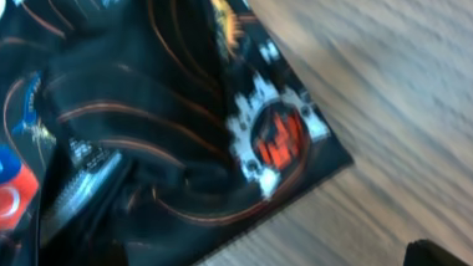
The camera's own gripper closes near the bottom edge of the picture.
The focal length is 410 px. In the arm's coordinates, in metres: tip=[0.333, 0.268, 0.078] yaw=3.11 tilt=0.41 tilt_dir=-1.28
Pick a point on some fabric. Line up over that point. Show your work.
Fabric: at (158, 95)
Going straight down, the gripper lands at: (290, 184)
Offset right in the image: about -0.050 m
Offset up in the image: about 0.038 m
Image right, in the arm's axes = (cos(yaw), sin(yaw)) = (cos(3.11), sin(3.11)) = (-1.000, 0.032)
Image up, in the arm's axes = (-sin(yaw), cos(yaw)) = (-0.032, -1.000)
Move = offset right * image right + offset up * image up = -0.050 * (-1.000, 0.032) + 0.038 * (-0.032, -1.000) = (0.049, -0.040) m
New position = tip + move = (0.333, 0.268) + (0.049, -0.040) = (0.382, 0.228) m
Length of the move = sqrt(0.049^2 + (-0.040)^2) = 0.063 m
Already lined up (within 0.02 m)? 0.063 >= 0.02, so no
